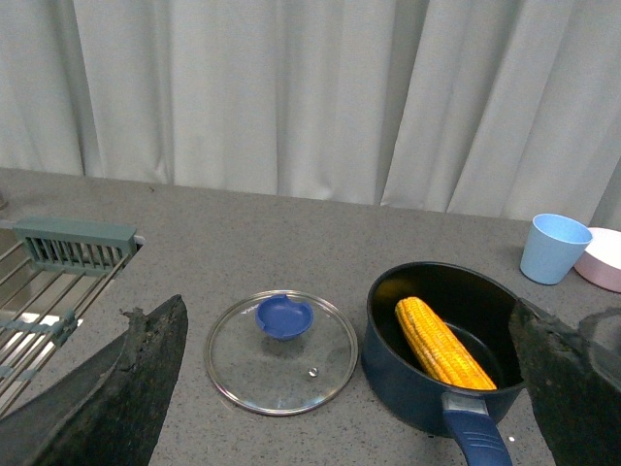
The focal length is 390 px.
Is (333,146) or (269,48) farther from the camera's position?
(333,146)

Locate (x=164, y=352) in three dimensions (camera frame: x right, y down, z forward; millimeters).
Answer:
(-32, 25, 84)

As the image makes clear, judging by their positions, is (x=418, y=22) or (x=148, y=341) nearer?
(x=148, y=341)

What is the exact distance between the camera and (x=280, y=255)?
1.909 feet

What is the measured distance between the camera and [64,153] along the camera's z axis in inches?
29.28

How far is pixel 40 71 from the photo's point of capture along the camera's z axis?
0.651m

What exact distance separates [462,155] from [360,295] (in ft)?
1.092

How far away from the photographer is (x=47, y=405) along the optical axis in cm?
6.2

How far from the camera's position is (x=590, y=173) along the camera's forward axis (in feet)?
2.146

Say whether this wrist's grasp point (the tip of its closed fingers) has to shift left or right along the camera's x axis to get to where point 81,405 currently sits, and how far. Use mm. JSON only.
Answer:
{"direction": "left", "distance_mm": 48}

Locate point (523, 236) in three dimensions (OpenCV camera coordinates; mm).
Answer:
(370, -5, 668)

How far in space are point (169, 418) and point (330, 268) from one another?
0.290 metres

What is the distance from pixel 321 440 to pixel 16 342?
0.402m

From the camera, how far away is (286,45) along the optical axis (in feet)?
1.981

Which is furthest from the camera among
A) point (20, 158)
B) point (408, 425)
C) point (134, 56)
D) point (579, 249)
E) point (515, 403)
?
point (20, 158)

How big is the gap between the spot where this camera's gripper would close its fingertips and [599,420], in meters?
0.055

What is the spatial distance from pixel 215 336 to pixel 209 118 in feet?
1.316

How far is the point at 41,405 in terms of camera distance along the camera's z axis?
0.205 ft

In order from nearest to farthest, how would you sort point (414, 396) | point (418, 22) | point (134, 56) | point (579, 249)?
1. point (414, 396)
2. point (579, 249)
3. point (418, 22)
4. point (134, 56)

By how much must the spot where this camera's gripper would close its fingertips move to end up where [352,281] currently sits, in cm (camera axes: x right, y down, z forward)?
(4.9, 4.0, 44.0)

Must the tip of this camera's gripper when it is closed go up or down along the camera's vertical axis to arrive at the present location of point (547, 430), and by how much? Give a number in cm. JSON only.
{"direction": "down", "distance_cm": 2.4}

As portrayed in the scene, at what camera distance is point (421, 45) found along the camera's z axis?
560mm

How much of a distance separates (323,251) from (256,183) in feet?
0.717

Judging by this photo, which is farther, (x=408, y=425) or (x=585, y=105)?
(x=585, y=105)

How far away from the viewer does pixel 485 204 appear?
0.703 metres

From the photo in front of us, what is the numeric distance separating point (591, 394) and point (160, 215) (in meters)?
0.666

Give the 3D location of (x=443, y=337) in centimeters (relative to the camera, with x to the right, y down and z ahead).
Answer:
(13.4, 9.8, 38.7)
